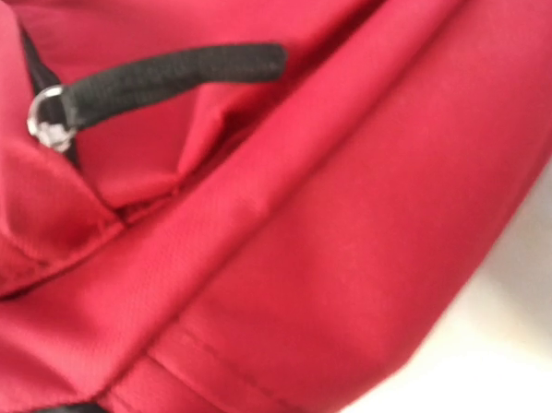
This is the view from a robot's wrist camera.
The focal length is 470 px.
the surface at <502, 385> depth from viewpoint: 15.9 cm
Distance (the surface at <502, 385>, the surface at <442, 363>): 2.4 cm
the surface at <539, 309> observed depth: 15.6 cm
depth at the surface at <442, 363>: 17.0 cm
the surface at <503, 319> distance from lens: 16.2 cm
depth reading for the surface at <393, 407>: 17.6 cm
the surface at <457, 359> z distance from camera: 16.8 cm
